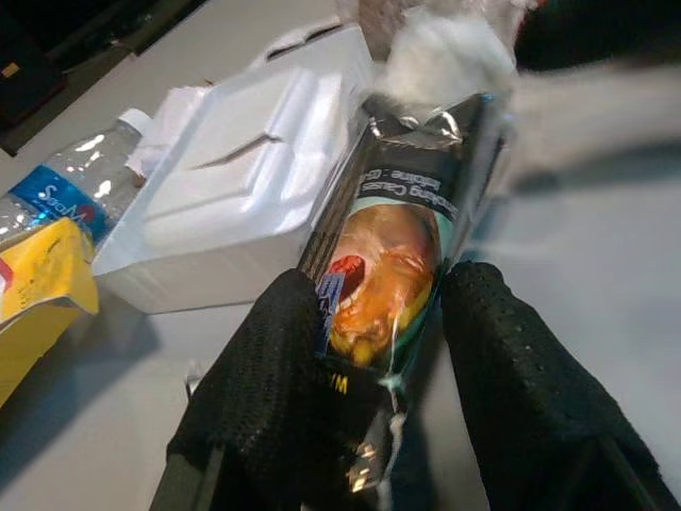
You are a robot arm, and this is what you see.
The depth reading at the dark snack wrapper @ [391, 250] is 9.5 cm.
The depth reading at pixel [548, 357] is 6.5 cm.
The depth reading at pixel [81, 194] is 23.7 cm.
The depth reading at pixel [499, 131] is 12.1 cm.
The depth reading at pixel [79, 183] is 23.8 cm.
